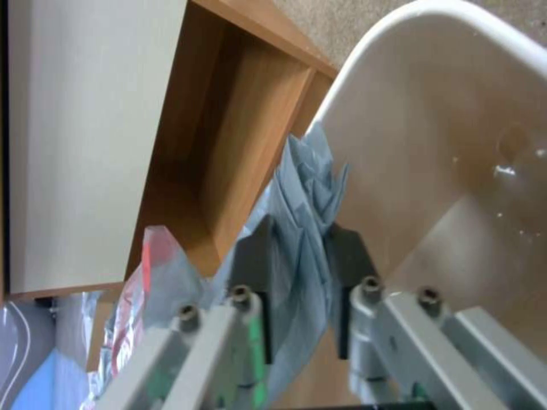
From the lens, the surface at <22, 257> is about 37.3 centimetres away.
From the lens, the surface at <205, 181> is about 69.8 centimetres away.
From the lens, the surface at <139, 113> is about 36.2 centimetres away.
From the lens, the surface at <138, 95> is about 35.0 centimetres away.
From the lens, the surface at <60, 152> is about 33.6 centimetres away.
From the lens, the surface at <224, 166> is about 63.7 centimetres away.
